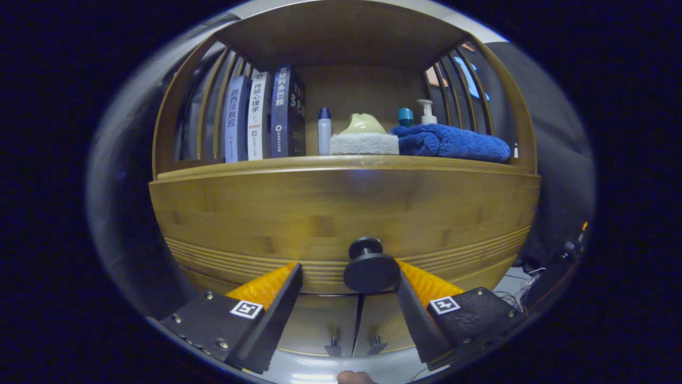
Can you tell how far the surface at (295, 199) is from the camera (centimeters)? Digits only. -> 13.0
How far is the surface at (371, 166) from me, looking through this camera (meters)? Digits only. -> 0.129
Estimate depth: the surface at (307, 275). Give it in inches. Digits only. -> 5.7
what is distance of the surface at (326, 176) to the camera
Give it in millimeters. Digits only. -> 126
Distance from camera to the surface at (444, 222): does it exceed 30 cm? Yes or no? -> no
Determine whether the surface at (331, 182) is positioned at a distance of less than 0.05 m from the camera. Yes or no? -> no
